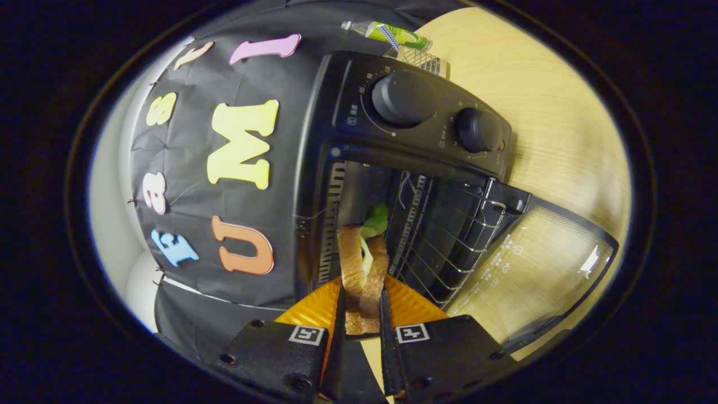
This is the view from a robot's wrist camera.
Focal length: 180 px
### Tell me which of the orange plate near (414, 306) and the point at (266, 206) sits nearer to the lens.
The orange plate near (414, 306)

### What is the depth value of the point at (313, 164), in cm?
8.9 centimetres

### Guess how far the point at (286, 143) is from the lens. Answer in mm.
568 millimetres

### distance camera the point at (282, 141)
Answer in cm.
56.4 centimetres

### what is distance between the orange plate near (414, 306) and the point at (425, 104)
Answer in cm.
12.7 centimetres

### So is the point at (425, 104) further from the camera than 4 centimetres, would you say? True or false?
True

